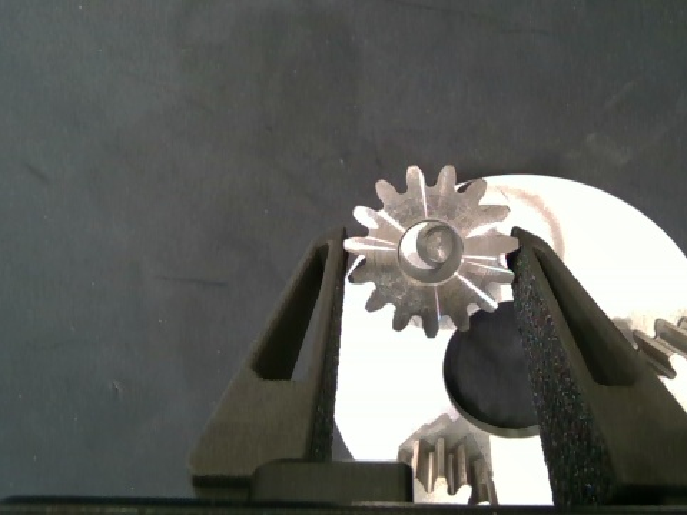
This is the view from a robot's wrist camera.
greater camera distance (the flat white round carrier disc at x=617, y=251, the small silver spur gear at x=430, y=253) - the flat white round carrier disc
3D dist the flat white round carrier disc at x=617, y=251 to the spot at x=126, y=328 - 7 inches
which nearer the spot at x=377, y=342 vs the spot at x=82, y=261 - the spot at x=377, y=342
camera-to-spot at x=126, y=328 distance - 8 inches
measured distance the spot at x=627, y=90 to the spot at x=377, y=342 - 5 inches
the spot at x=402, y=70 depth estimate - 6 inches
